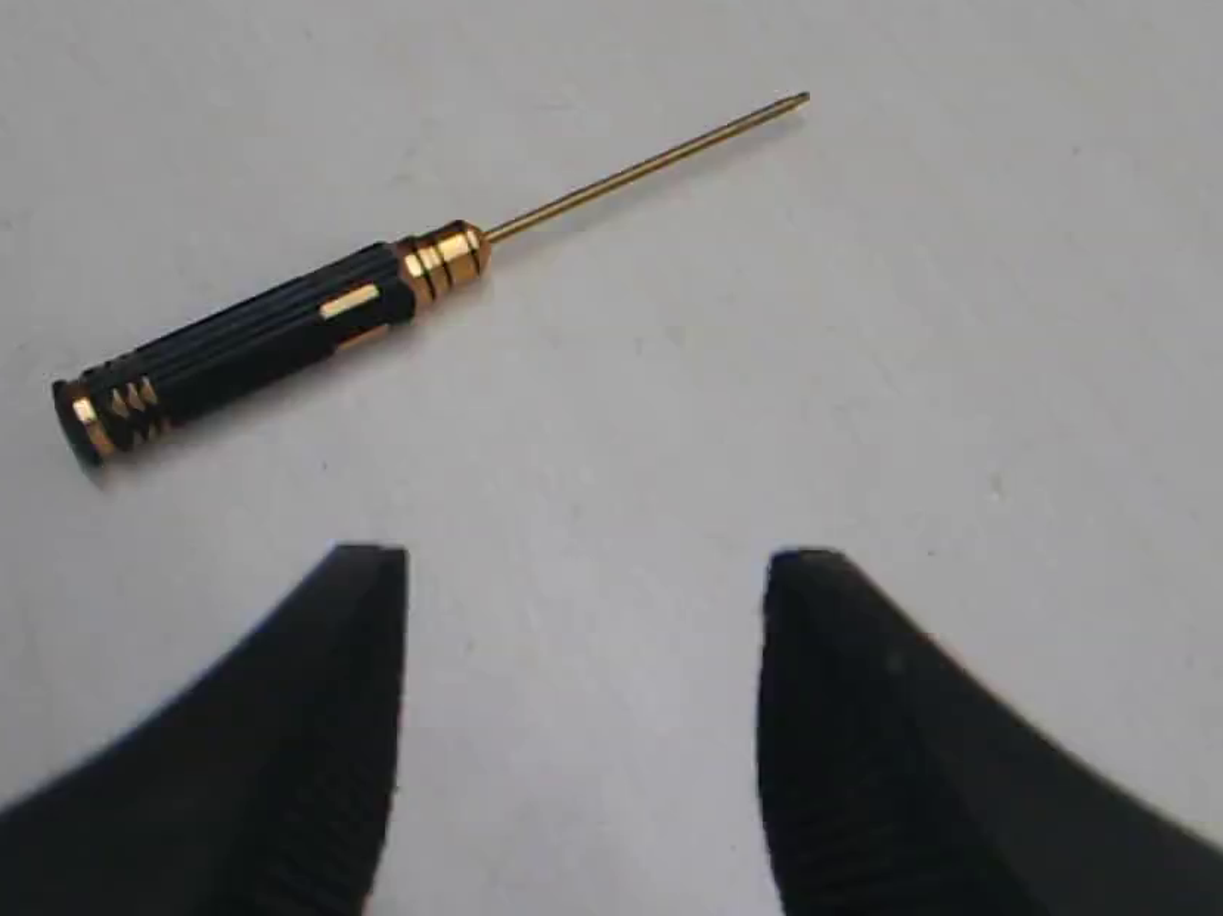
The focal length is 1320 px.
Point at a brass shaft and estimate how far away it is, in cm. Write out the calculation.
Location: (781, 106)
Endpoints: (486, 239), (808, 94)
Span in the image = √((808 − 486)² + (239 − 94)²) = 353 px
Physical span ≈ 8.1 cm
Depth = focal length × physical span / span in the image = 1320 × 8.1 / 353 = 30.3 cm
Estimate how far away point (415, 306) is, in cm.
25.9
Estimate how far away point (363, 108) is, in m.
0.29
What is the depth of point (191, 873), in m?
0.07
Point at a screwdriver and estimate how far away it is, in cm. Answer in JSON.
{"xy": [263, 338], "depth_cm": 24.8}
